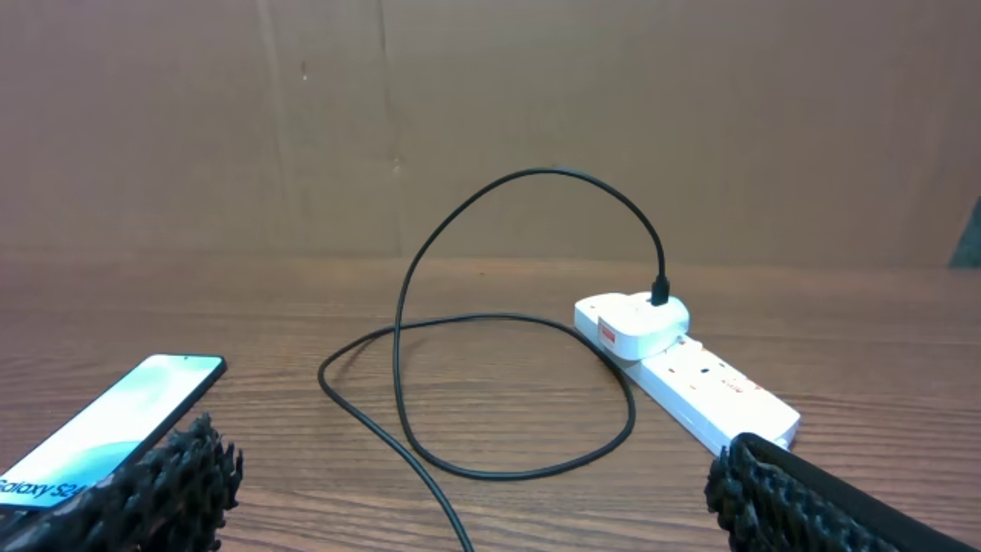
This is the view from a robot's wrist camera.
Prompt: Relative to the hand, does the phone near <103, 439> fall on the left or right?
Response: Looks like left.

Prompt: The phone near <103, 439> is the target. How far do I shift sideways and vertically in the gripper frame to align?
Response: Move 27.4cm left and 18.1cm down.

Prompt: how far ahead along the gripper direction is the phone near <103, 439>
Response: Approx. 19.6cm.

